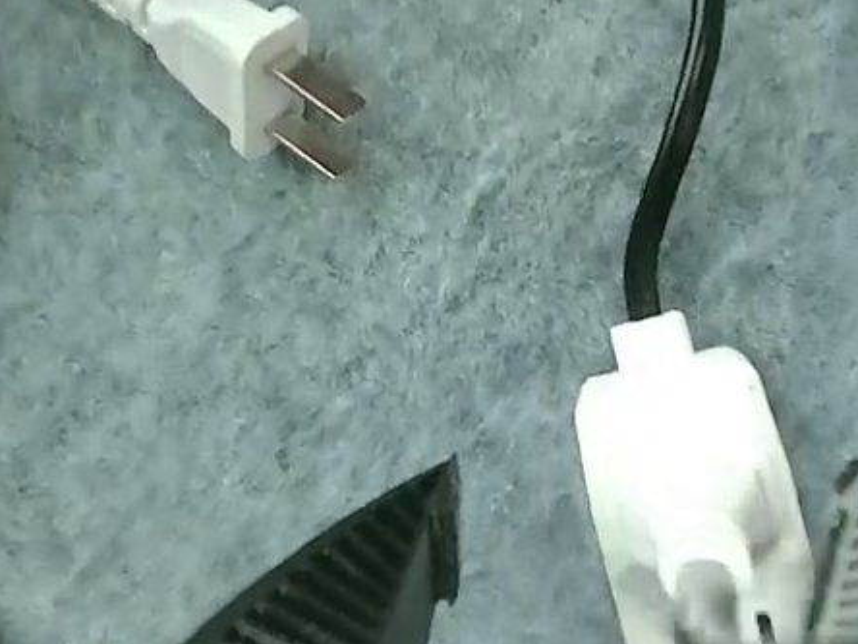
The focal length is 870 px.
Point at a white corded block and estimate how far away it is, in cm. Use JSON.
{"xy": [692, 497], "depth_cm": 12.4}
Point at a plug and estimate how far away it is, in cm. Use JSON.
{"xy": [232, 51], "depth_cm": 12.7}
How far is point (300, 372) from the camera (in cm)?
15.4
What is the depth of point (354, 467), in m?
0.15
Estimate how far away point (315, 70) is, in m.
0.13
